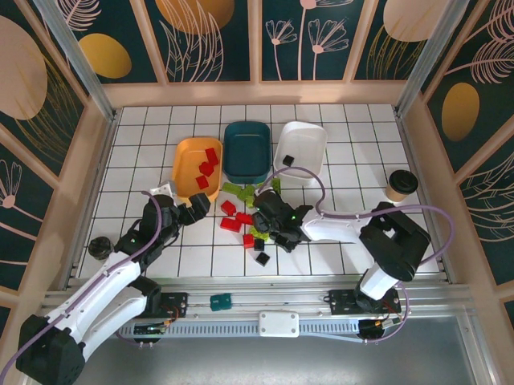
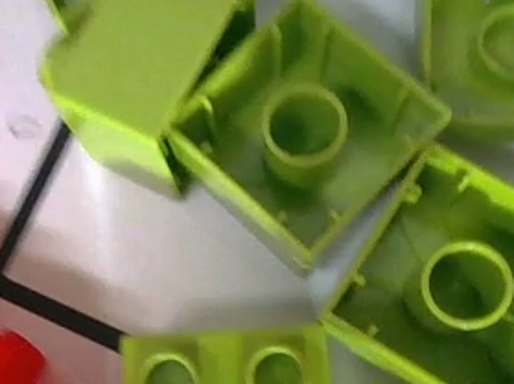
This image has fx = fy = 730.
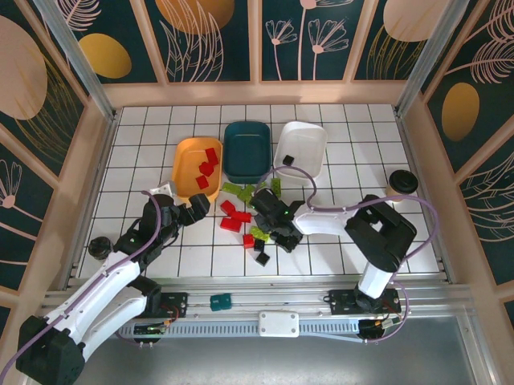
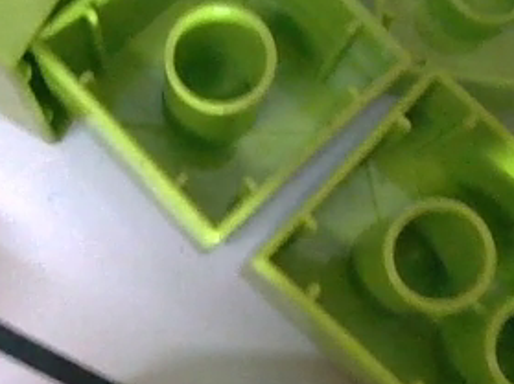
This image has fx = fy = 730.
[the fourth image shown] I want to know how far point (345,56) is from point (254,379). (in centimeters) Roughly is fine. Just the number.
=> 5
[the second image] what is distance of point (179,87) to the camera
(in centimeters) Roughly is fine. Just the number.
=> 11
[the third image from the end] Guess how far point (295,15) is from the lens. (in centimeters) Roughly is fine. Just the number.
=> 12
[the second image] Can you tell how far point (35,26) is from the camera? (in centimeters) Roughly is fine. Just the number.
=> 15
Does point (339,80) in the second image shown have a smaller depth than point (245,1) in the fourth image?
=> No.
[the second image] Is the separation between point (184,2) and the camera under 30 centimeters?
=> Yes.
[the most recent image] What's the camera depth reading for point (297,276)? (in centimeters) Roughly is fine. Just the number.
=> 10
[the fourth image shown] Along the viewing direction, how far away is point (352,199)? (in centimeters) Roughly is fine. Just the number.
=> 10
